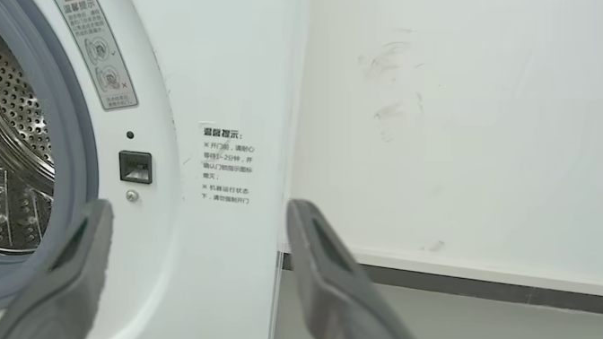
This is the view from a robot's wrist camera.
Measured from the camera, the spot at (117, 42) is 25 cm away.
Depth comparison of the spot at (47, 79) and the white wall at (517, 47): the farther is the white wall at (517, 47).
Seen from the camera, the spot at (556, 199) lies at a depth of 91 cm.
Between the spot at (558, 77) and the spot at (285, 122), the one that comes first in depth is the spot at (285, 122).
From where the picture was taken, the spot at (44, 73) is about 26 cm away.
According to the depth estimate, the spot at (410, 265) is 97 cm from the camera.
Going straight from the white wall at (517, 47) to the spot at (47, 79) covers 77 cm.
